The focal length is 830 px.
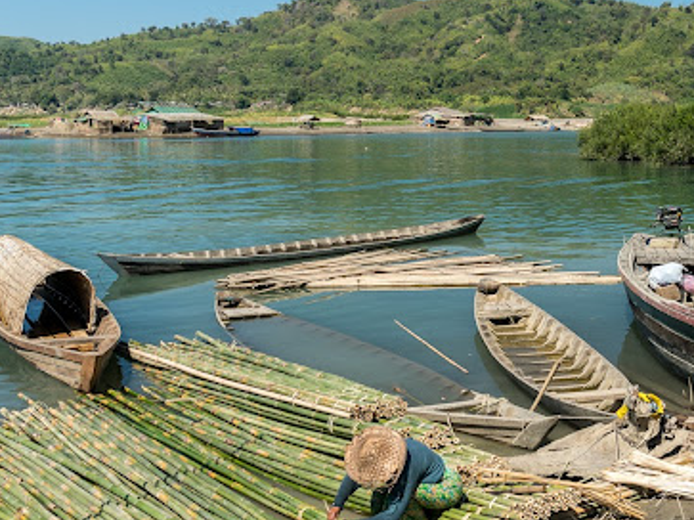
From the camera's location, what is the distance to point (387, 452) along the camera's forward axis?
27.1 feet

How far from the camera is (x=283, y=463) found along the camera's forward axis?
1062cm

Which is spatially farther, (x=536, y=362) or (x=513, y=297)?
(x=513, y=297)

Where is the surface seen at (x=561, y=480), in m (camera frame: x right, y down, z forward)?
(2.34, 2.41, 8.98)

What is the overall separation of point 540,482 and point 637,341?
940cm

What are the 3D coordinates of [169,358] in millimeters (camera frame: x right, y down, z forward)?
(-3146, 1747, 15419)

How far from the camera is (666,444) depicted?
10126mm

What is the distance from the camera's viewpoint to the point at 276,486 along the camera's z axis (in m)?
10.6

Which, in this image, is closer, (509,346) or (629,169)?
(509,346)

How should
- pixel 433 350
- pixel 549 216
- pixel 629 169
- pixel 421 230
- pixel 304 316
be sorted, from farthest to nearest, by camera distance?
pixel 629 169 → pixel 549 216 → pixel 421 230 → pixel 304 316 → pixel 433 350

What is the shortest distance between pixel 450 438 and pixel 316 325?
9.17 metres

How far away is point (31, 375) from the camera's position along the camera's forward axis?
54.7 ft

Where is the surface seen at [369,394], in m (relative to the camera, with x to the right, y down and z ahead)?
(0.35, 1.96, 12.23)

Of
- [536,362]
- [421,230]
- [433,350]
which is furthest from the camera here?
[421,230]

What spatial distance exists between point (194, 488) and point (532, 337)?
8.28 meters

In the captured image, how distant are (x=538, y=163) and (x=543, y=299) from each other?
4842 centimetres

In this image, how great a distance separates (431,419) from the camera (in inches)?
466

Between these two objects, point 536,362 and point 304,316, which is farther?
point 304,316

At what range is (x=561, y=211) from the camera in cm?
3803

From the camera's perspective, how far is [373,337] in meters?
18.9

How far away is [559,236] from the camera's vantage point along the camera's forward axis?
31.1 meters

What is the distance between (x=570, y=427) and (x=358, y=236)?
1749cm

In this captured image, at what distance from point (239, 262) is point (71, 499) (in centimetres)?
1703
